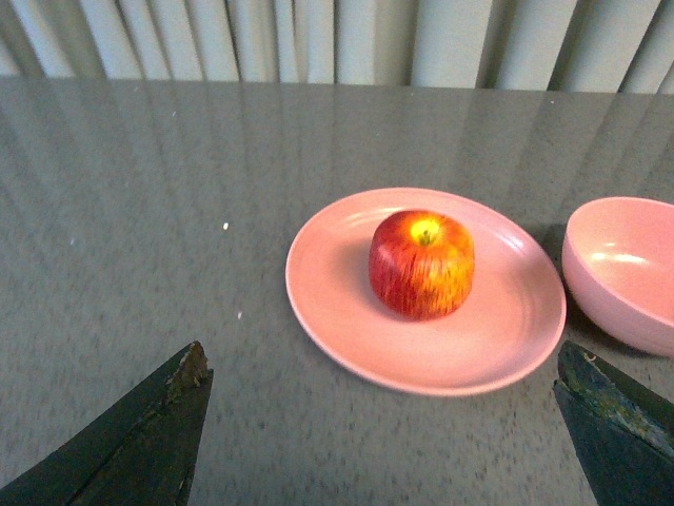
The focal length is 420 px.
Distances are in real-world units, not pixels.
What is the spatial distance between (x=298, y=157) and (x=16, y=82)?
0.48 metres

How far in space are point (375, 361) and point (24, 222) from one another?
1.133 feet

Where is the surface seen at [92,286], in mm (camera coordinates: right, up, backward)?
(-191, -21, -326)

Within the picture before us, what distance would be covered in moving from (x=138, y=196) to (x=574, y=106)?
1.937 ft

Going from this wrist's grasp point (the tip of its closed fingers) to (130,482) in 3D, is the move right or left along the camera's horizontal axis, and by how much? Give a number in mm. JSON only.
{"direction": "left", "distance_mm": 44}

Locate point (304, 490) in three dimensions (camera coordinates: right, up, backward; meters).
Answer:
(-0.017, -0.123, -0.221)

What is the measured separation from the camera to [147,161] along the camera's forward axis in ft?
1.53

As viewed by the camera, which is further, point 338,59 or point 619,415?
point 338,59

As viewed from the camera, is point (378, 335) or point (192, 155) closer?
point (378, 335)

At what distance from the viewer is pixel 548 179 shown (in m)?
0.45

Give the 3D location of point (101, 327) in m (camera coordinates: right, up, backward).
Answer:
(-0.167, -0.049, -0.297)

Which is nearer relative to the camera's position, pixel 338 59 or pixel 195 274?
pixel 195 274

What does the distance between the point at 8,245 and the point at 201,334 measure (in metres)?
0.21

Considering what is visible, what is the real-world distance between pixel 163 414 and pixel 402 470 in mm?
187

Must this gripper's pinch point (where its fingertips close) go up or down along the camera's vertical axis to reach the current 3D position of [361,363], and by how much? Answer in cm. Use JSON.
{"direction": "down", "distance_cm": 4.4}

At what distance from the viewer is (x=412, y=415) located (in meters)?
0.25

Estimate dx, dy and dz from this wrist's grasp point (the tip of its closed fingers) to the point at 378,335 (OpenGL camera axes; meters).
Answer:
(0.020, -0.031, -0.187)

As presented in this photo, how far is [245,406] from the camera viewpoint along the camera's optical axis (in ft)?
0.84

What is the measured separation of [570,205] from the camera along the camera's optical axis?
16.48 inches

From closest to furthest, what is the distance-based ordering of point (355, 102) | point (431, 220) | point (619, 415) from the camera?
point (619, 415) < point (431, 220) < point (355, 102)

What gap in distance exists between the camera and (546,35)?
574 mm

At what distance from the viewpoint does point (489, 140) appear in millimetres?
518

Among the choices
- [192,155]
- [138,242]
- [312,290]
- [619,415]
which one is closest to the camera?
[619,415]

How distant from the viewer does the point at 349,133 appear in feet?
1.72

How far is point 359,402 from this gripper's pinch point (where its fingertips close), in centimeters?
17.1

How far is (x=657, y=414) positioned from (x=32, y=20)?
2.574ft

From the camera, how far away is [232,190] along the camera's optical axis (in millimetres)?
426
